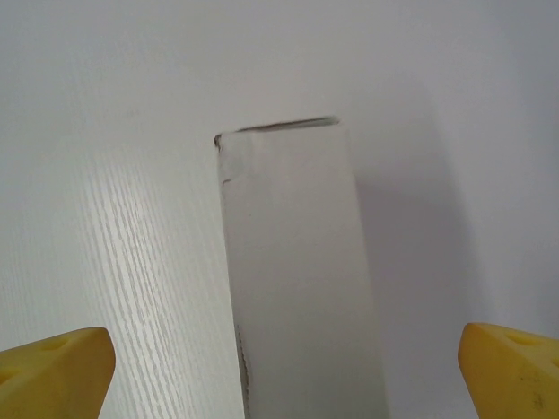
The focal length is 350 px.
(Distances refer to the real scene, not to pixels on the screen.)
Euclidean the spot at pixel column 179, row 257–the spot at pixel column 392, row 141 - 140 millimeters
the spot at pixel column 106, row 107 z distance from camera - 216 millimeters
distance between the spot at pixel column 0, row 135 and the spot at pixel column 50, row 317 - 118 millimeters
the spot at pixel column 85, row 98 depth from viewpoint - 218 millimeters
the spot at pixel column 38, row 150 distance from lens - 217 millimeters
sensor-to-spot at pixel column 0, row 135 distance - 220 millimeters
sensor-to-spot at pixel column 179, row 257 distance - 203 millimeters
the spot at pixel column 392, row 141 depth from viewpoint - 200 millimeters
